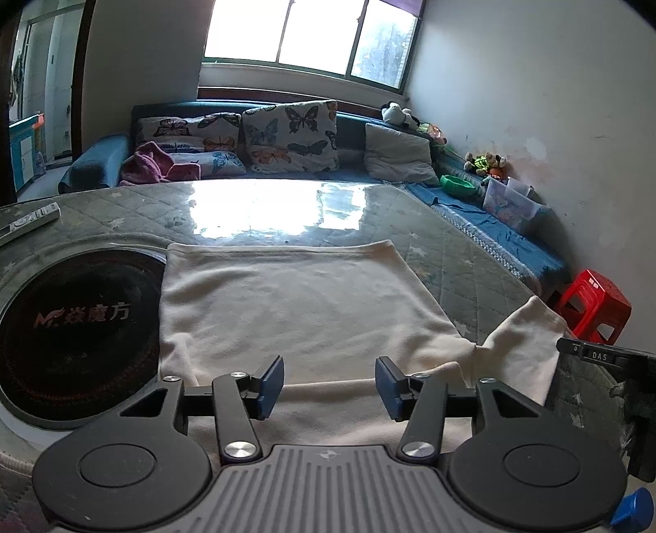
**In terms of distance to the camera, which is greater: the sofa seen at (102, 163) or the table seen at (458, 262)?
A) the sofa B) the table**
A

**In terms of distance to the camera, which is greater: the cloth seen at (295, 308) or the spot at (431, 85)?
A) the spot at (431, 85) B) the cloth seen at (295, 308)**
A

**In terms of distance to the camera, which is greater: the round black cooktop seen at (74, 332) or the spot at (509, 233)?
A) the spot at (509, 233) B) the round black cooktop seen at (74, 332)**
A

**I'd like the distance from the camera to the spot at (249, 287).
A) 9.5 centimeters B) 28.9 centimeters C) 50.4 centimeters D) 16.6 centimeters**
B

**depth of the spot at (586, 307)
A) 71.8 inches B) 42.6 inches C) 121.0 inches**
B

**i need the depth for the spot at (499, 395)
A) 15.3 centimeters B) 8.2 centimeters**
B

